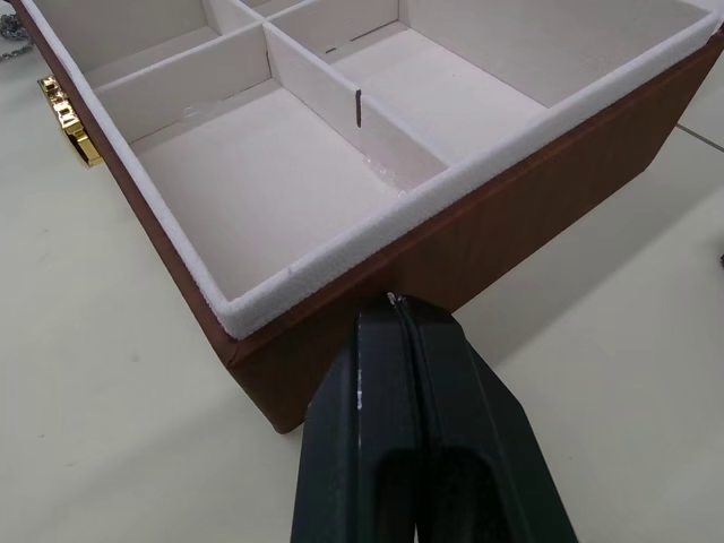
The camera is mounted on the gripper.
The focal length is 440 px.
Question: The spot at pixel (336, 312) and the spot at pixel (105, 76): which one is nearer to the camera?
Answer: The spot at pixel (336, 312).

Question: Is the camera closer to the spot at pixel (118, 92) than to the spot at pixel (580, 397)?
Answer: No.

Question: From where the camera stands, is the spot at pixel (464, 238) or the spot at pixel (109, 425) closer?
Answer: The spot at pixel (464, 238).

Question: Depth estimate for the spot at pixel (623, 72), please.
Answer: 108 mm.

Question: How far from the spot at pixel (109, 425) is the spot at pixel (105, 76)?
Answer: 178 mm.

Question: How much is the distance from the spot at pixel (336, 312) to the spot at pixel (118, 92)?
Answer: 141 mm.

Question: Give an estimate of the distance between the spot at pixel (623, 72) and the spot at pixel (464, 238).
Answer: 58 mm.

